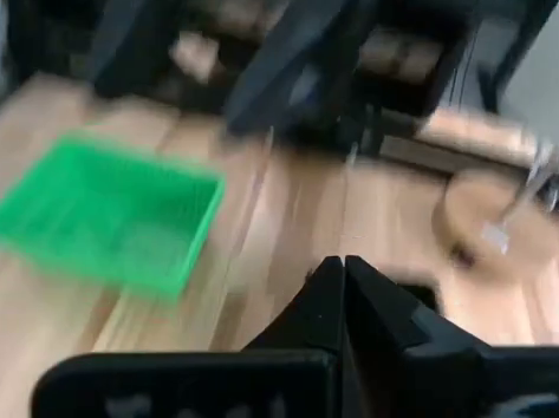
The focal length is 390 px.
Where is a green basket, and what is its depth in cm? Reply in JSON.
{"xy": [106, 213], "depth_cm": 37.4}
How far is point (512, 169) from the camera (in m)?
0.542
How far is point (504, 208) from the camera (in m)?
0.453
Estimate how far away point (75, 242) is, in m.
0.344
